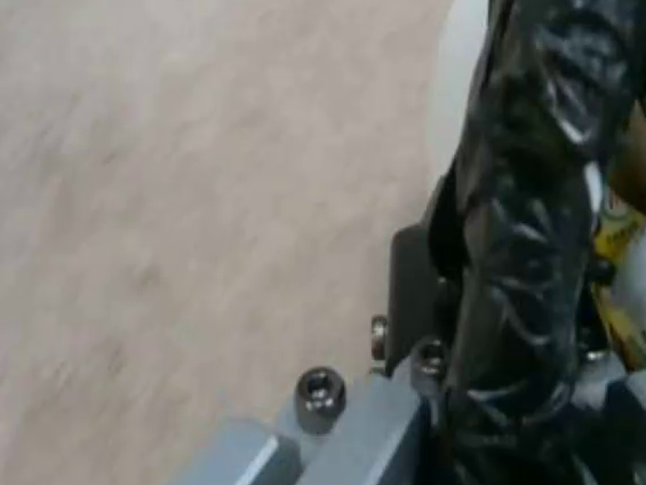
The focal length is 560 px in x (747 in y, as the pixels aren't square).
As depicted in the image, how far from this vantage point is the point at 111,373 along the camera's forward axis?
471mm

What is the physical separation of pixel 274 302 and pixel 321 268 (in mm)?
43

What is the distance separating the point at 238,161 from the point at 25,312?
0.201 meters

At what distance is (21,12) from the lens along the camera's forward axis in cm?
64.0

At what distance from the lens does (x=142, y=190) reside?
524mm

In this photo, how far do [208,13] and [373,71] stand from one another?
184 mm

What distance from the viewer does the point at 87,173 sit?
1.785 ft

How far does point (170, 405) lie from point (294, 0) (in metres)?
0.310

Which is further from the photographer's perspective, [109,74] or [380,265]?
[109,74]

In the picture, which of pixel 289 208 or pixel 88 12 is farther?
pixel 88 12

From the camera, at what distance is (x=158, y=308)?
1.577ft

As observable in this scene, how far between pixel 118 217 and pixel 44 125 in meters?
0.128

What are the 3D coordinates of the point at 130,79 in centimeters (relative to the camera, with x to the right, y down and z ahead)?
(-18.6, -12.0, 57.3)

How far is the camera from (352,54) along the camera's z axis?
0.525m

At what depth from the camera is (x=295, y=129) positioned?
51.0 cm

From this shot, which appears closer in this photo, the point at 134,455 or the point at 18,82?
the point at 134,455

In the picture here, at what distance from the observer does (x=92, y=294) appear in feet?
1.638

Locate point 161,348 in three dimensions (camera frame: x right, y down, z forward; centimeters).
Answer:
(-12.7, 6.3, 46.8)

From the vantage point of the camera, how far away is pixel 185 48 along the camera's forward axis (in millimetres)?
571

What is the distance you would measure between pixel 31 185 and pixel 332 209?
0.288 meters

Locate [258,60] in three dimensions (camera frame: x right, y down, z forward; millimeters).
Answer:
(-60, -132, 547)
